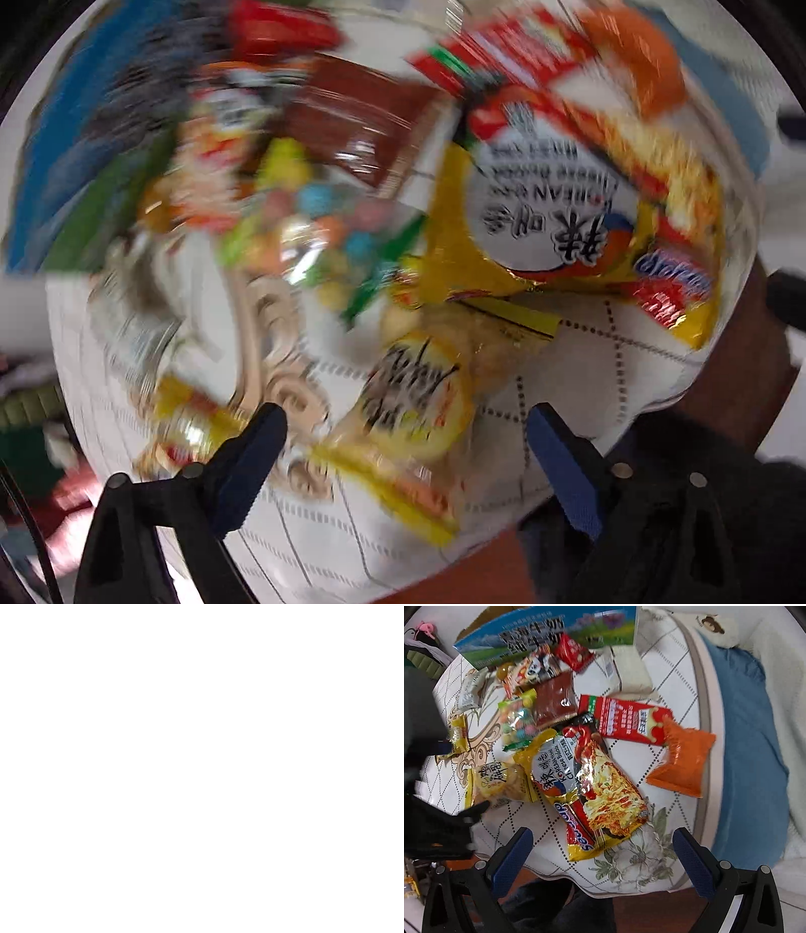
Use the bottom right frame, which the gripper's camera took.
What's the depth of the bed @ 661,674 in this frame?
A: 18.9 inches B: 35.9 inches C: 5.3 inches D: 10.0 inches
D
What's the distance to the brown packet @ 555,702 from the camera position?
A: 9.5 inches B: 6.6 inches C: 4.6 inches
A
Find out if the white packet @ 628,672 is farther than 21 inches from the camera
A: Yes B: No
B
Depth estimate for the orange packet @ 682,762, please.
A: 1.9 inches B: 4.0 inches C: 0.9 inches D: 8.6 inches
D
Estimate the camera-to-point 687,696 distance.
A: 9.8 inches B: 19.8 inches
A
